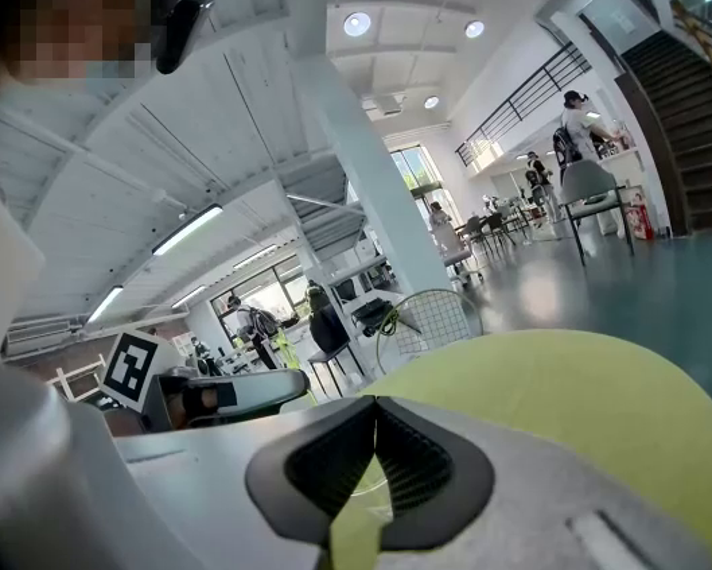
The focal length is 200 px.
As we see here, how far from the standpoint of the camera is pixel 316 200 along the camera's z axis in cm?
131.6

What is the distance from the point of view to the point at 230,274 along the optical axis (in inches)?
176.07

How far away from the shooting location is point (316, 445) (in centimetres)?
7.2

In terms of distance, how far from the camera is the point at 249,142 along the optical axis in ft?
6.28

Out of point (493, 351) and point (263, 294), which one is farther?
point (263, 294)

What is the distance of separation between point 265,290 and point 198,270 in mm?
1626

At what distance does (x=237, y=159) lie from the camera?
2069mm

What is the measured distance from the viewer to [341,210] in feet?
4.48

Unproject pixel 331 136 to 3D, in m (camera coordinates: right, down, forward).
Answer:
(-0.173, -0.949, 1.166)

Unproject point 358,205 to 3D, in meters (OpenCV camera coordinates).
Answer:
(0.012, -0.543, 1.356)

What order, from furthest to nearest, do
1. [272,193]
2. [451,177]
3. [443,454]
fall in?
[451,177] > [272,193] > [443,454]

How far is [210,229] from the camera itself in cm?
313.0

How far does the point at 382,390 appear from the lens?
42.0 centimetres

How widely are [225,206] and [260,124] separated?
1.26 metres

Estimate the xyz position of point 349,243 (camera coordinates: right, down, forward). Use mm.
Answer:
(-92, -545, 2649)

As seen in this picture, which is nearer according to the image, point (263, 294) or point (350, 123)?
point (350, 123)

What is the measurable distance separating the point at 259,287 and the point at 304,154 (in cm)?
306.3

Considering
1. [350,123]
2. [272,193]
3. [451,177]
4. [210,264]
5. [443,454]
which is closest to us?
[443,454]

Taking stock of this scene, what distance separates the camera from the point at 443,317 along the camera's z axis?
44.96 inches

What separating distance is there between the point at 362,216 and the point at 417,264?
0.89 metres

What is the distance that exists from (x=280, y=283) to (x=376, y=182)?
390.7 cm

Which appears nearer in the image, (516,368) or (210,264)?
(516,368)

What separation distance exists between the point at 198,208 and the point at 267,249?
1.95 m
